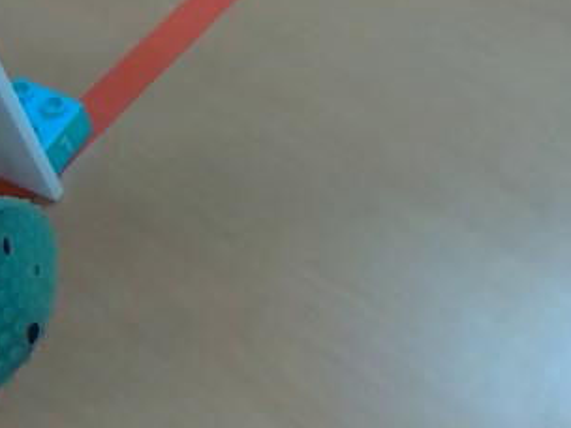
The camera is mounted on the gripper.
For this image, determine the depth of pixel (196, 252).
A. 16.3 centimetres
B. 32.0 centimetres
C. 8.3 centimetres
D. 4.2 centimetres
B.
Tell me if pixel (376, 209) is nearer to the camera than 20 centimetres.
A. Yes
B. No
B.
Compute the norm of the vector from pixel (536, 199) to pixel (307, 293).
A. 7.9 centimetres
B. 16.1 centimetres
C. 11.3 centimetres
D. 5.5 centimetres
C.
